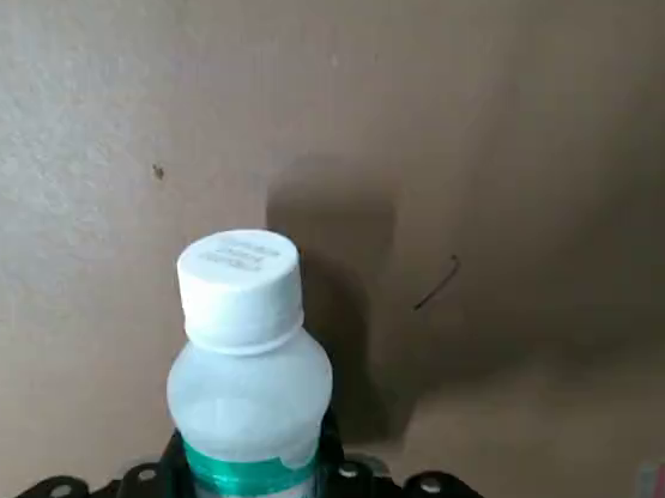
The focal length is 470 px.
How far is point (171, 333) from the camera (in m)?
0.158
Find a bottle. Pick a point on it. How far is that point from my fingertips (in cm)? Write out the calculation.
Where the fingertips would meet: at (262, 429), depth ~ 15.6 cm
Bottle: at (251, 377), depth ~ 11.5 cm
Forward = object depth - fingertip depth = 11.5 - 15.6 = -4.1 cm
Right of the fingertips ~ -0.1 cm
Down from the fingertips ~ -2.7 cm
Total distance = sqrt(forward**2 + right**2 + down**2) = sqrt((-4.1)**2 + (-0.1)**2 + (-2.7)**2) = 4.9 cm
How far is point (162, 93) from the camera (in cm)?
11.9
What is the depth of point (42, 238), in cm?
14.7
